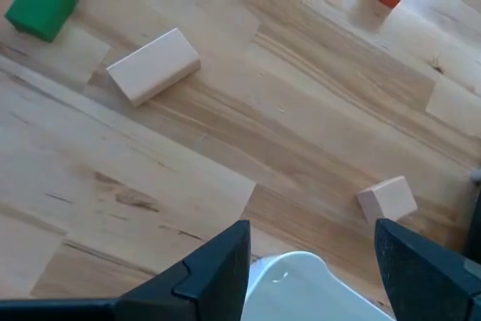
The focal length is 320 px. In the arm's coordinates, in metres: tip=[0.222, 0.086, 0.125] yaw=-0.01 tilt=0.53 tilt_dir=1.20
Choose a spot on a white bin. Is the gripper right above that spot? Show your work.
White bin: at (307, 315)
Going straight down, the gripper lands at: (262, 223)
Offset right in the picture ≈ 0.035 m
Offset up in the picture ≈ -0.070 m
Picture right, in the arm's axes = (cos(yaw), sin(yaw)) = (cos(-0.01), sin(-0.01)) = (1.000, -0.010)
Picture up, in the arm's axes = (-sin(yaw), cos(yaw)) = (0.010, 1.000)
Move = offset right * picture right + offset up * picture up = 0.035 * (1.000, -0.010) + (-0.070) * (0.010, 1.000) = (0.034, -0.070) m
New position = tip + move = (0.222, 0.086) + (0.034, -0.070) = (0.256, 0.016) m
Distance to move = sqrt(0.034^2 + (-0.070)^2) = 0.078 m
Lined up (within 0.02 m)? 0.078 >= 0.02, so no
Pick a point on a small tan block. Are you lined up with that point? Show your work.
Small tan block: at (166, 60)
Going straight down, the gripper lands at: (262, 223)
Offset right in the picture ≈ -0.076 m
Offset up in the picture ≈ 0.121 m
Picture right, in the arm's axes = (cos(yaw), sin(yaw)) = (cos(-0.01), sin(-0.01)) = (1.000, -0.010)
Picture up, in the arm's axes = (-sin(yaw), cos(yaw)) = (0.010, 1.000)
Move = offset right * picture right + offset up * picture up = -0.076 * (1.000, -0.010) + 0.121 * (0.010, 1.000) = (-0.075, 0.122) m
New position = tip + move = (0.222, 0.086) + (-0.075, 0.122) = (0.147, 0.208) m
Distance to move = sqrt((-0.075)^2 + 0.122^2) = 0.143 m
Lined up (within 0.02 m)? 0.143 >= 0.02, so no
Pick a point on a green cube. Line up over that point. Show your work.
Green cube: at (37, 16)
Going straight down, the gripper lands at: (262, 223)
Offset right in the picture ≈ -0.163 m
Offset up in the picture ≈ 0.144 m
Picture right, in the arm's axes = (cos(yaw), sin(yaw)) = (cos(-0.01), sin(-0.01)) = (1.000, -0.010)
Picture up, in the arm's axes = (-sin(yaw), cos(yaw)) = (0.010, 1.000)
Move = offset right * picture right + offset up * picture up = -0.163 * (1.000, -0.010) + 0.144 * (0.010, 1.000) = (-0.162, 0.146) m
New position = tip + move = (0.222, 0.086) + (-0.162, 0.146) = (0.060, 0.232) m
Distance to move = sqrt((-0.162)^2 + 0.146^2) = 0.218 m
Lined up before moving (within 0.02 m)? 0.218 >= 0.02, so no
